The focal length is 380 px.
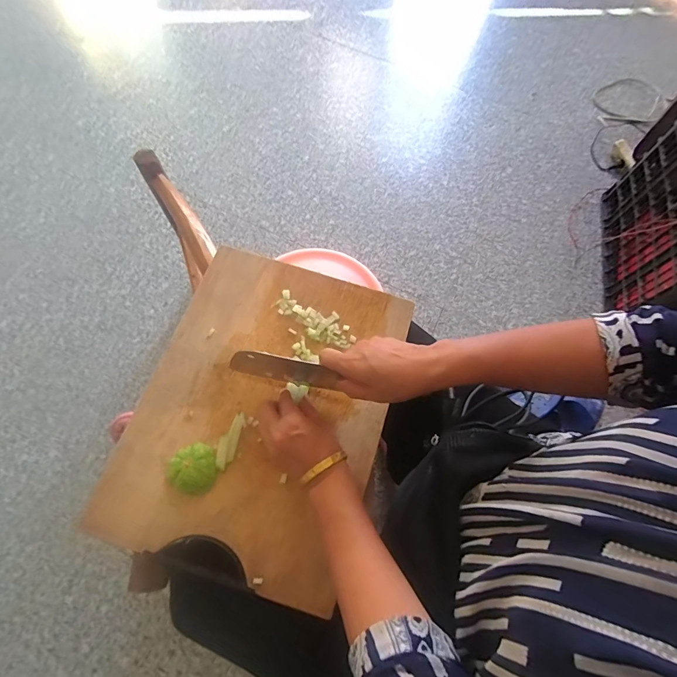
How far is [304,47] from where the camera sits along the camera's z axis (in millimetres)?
1324

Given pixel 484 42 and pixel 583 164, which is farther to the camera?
pixel 484 42

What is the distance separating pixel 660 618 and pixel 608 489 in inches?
2.79

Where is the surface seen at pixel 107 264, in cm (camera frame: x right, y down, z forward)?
(-60.2, -19.3, 99.7)

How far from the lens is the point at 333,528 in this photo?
1.142 ft

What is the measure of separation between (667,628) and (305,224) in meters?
1.03

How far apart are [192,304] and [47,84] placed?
123.5 cm

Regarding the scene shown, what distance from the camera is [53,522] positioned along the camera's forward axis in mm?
774

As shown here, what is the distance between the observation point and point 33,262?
988 millimetres

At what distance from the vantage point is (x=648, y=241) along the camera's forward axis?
93.5cm

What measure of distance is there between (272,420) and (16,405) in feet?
2.55

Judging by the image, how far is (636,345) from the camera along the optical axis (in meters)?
0.31

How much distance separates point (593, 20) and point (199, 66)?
1.54m

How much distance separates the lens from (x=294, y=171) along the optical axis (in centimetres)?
113.1

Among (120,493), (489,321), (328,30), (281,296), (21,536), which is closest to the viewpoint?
(120,493)

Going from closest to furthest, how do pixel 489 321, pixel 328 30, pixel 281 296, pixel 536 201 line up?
1. pixel 281 296
2. pixel 489 321
3. pixel 536 201
4. pixel 328 30

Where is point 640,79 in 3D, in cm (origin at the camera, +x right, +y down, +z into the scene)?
(107.5, -92.1, 136.1)

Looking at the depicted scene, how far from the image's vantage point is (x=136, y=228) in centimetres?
103.3

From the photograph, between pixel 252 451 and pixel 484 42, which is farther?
pixel 484 42

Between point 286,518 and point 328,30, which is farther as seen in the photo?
point 328,30

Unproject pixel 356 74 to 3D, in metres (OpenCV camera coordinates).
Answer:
(0.063, -0.899, 1.305)

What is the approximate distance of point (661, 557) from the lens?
0.589ft

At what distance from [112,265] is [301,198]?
0.53 meters
